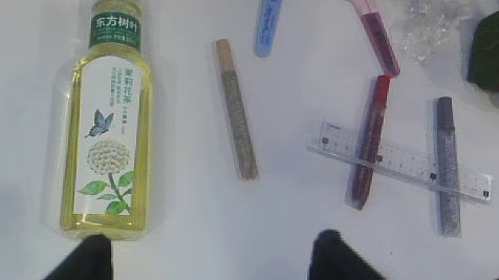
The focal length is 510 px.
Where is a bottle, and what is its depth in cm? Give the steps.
Position in the image: (108, 167)
Edges: (70, 107), (151, 112)
Span in pixels = √((151 - 70)² + (112 - 107)²) = 81 px
Real span ≈ 5.8 cm
Distance from the camera = focal length × real span / span in pixels = 510 × 5.8 / 81 = 36.5 cm
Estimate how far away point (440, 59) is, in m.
0.506
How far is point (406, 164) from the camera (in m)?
0.448
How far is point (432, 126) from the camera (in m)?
0.479
